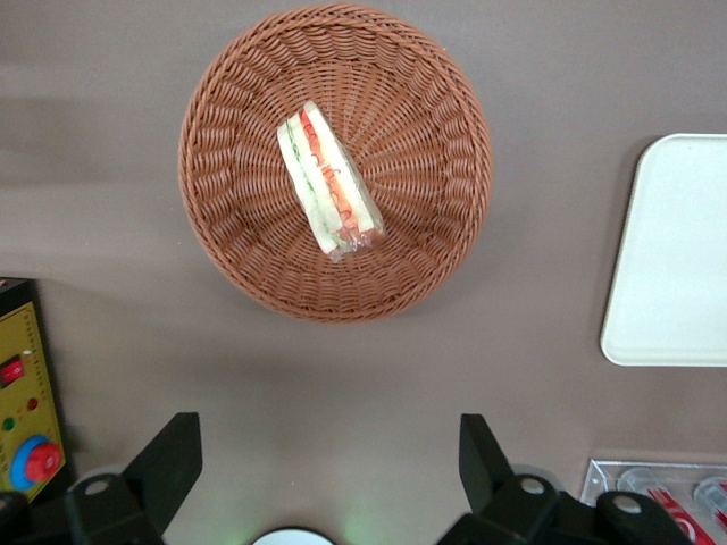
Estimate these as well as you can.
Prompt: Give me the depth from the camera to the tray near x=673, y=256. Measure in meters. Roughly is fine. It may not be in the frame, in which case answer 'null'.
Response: 0.49

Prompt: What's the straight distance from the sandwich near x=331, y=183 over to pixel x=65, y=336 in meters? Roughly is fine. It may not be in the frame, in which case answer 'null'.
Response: 0.40

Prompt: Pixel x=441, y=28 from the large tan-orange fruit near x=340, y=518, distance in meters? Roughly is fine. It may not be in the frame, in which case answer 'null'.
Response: null

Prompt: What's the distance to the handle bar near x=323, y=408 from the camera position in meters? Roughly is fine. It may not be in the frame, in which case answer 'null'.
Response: null

